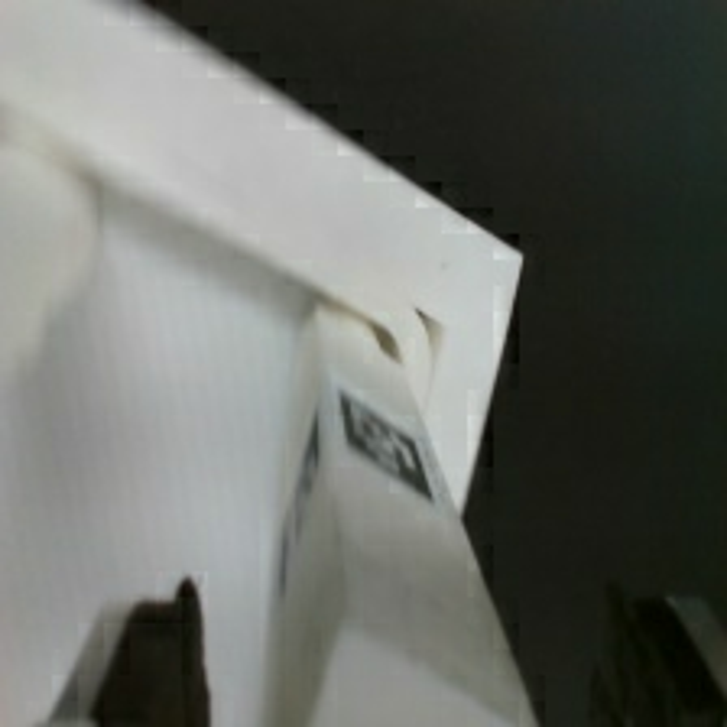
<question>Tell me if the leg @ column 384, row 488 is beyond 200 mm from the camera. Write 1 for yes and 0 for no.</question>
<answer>0</answer>
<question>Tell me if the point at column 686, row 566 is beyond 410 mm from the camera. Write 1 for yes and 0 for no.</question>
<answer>0</answer>
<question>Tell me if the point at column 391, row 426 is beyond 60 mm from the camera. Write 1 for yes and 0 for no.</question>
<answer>1</answer>
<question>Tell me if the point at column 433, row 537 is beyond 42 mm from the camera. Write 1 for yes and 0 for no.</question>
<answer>1</answer>
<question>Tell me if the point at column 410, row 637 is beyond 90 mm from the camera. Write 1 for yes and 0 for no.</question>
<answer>0</answer>
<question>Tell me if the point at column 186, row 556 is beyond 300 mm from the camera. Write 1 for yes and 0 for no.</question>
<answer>0</answer>
